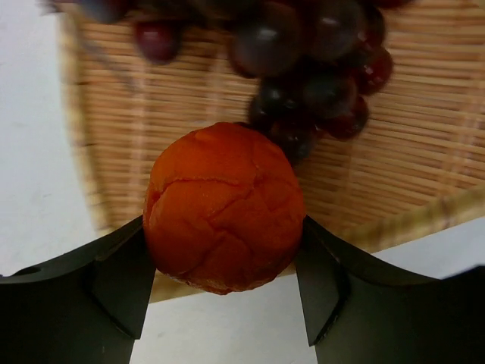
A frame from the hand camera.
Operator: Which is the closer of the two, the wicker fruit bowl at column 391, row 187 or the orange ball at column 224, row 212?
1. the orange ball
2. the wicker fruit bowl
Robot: 1
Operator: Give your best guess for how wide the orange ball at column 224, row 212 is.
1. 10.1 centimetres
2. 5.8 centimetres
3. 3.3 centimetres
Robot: 2
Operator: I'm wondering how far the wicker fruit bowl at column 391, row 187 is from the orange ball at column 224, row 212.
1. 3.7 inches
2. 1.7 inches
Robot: 1
